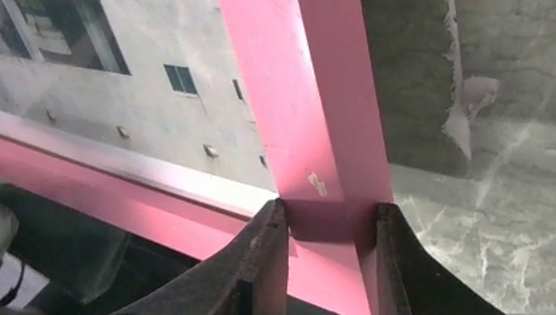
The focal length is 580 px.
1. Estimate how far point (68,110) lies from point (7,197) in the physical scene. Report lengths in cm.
8.6 centimetres.
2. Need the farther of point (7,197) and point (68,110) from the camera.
Point (7,197).
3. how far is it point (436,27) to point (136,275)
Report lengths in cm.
28.6 centimetres.
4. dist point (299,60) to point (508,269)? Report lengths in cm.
12.2 centimetres.
